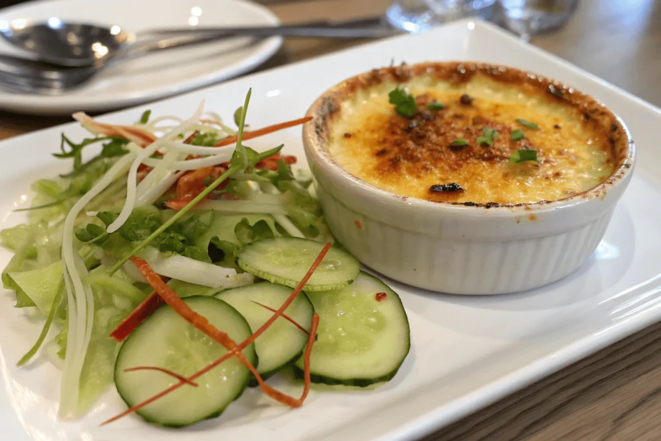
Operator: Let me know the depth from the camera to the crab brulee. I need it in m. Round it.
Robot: 0.28
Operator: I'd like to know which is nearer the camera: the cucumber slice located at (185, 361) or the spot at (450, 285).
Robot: cucumber slice located at (185, 361)
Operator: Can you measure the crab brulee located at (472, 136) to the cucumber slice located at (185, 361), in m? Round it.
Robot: 0.14
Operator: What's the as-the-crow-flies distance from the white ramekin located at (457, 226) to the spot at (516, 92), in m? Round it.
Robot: 0.10
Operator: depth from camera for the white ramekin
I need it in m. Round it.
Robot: 0.24
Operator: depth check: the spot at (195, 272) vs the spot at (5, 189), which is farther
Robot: spot at (5, 189)
